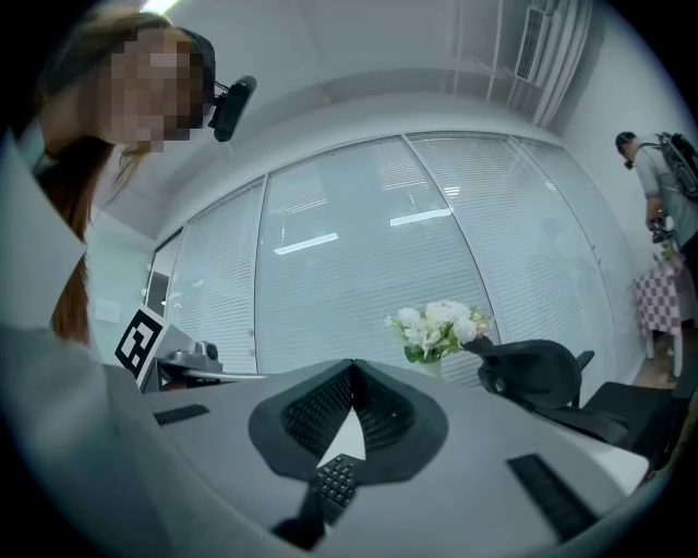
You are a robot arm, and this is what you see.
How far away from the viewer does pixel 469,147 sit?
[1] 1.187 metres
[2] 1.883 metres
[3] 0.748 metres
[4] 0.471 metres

3

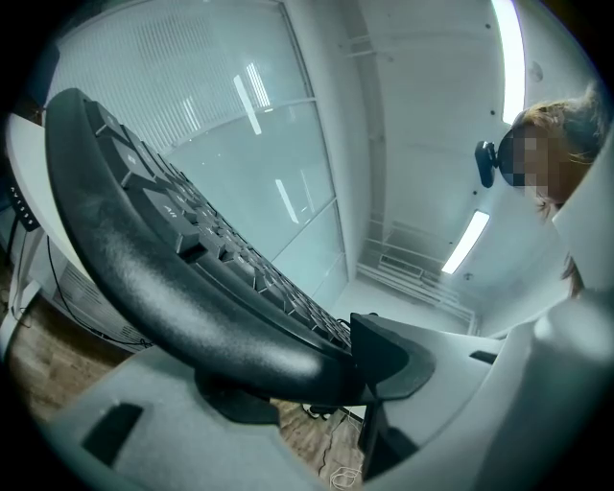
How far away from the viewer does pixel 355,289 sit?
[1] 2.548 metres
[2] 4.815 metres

1

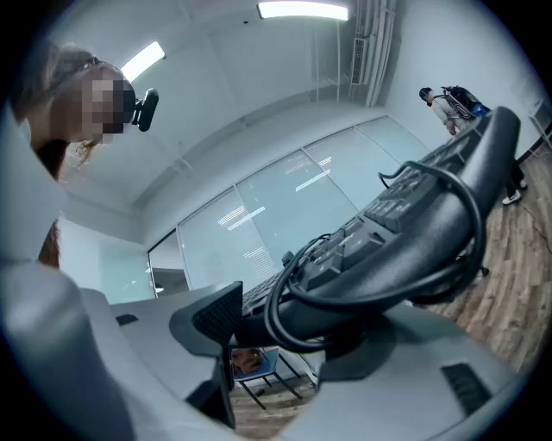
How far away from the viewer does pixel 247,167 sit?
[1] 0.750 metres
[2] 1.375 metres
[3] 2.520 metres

2

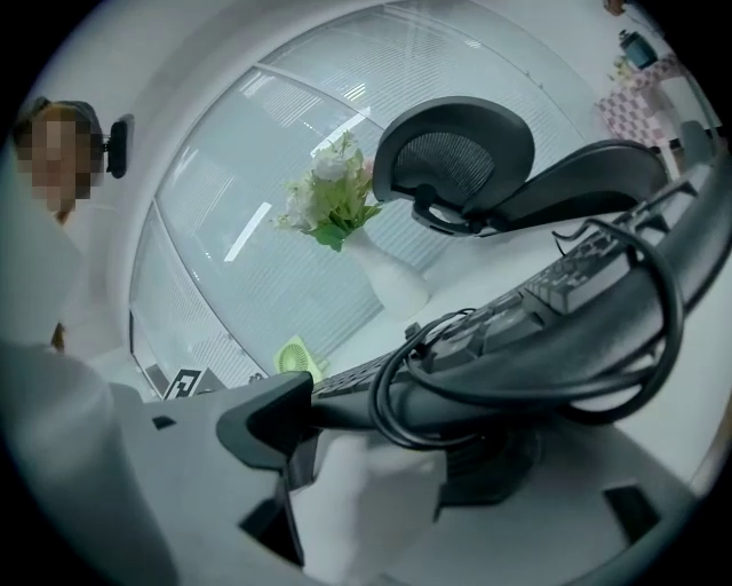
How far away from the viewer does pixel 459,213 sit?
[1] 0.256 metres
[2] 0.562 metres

1

